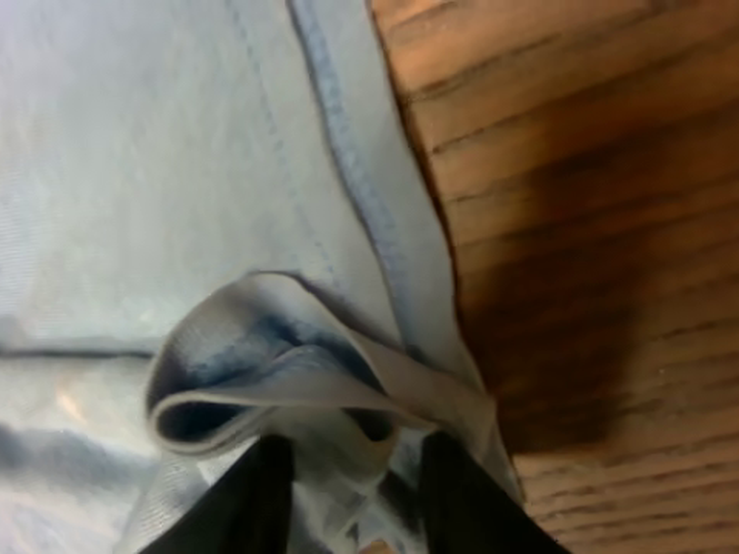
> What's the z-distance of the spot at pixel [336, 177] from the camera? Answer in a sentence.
The depth is 8.6 cm.
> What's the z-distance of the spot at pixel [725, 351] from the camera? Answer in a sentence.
The depth is 8.3 cm.
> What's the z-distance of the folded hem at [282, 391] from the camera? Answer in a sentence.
The depth is 9.1 cm.
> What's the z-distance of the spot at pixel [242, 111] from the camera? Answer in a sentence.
The depth is 8.7 cm.
